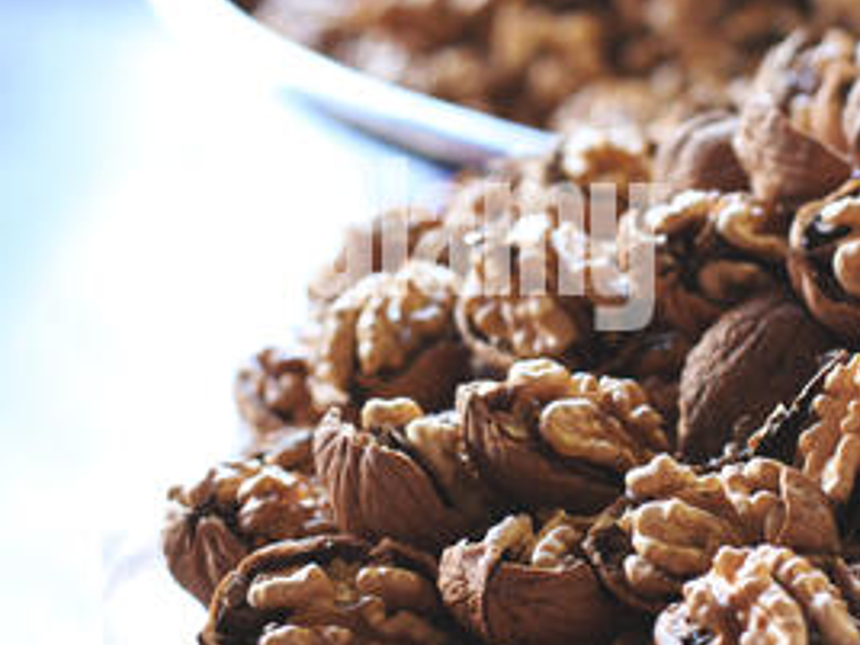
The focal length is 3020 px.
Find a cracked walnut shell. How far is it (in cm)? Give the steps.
Position in the image: (328, 636)
Opposite edges: (200, 643), (454, 630)
Size in the image = sqrt((454 - 200)**2 + (643 - 630)**2) = 254 px
Actual size ~ 4.1 cm
Depth = focal length * actual size / size in the image = 3020 * 4.1 / 254 = 48.7 cm
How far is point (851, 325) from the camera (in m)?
0.502
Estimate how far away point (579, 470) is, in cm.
49.2
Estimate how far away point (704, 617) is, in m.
0.451
